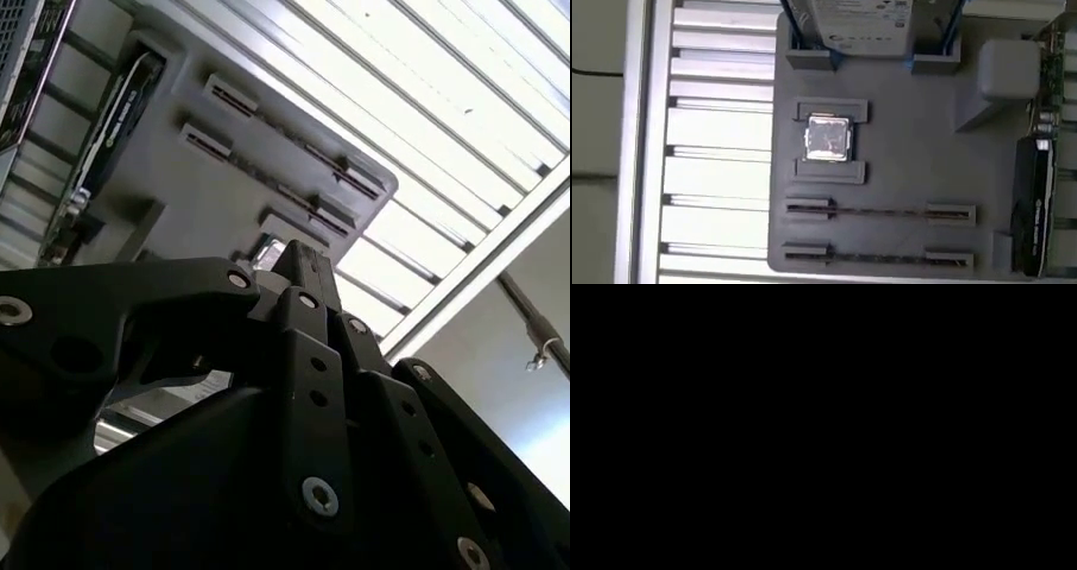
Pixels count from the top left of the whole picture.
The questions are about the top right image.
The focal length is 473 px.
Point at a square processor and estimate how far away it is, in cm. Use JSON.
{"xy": [827, 137], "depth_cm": 35.8}
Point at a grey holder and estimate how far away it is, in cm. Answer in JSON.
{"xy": [897, 148], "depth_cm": 36.9}
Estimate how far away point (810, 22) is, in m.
0.300
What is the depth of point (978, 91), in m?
0.245
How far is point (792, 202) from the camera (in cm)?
34.7
